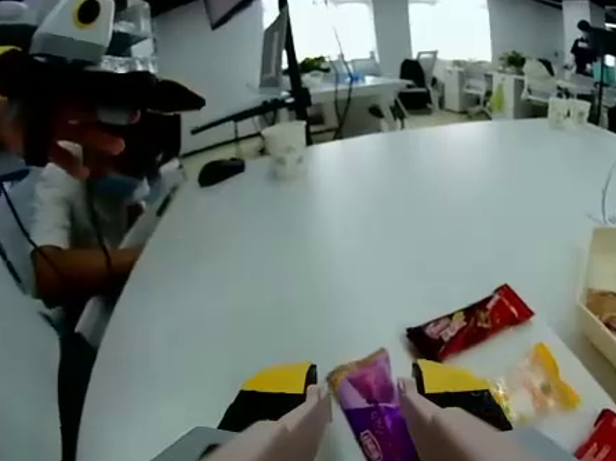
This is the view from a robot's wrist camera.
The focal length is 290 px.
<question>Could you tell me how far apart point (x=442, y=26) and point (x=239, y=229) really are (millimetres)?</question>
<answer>That's roughly 5390 mm.</answer>
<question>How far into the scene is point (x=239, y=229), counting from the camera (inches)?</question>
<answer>Point (x=239, y=229) sits about 14.3 in away.</answer>
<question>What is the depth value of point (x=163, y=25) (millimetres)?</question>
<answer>3232 mm from the camera.</answer>
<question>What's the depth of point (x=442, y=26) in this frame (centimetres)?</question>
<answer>About 374.0 cm.</answer>
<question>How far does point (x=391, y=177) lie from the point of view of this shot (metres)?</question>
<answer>Looks like 0.409 m.</answer>
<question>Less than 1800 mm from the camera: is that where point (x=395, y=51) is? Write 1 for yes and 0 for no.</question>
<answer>0</answer>
